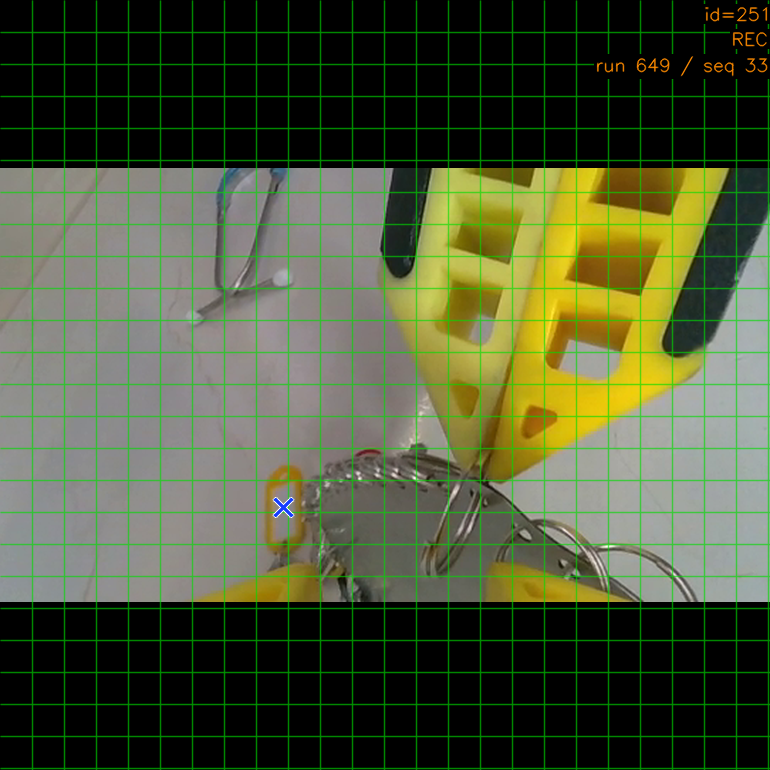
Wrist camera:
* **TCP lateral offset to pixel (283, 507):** Left 5.9 cm
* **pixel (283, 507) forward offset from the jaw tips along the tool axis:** 16.1 cm
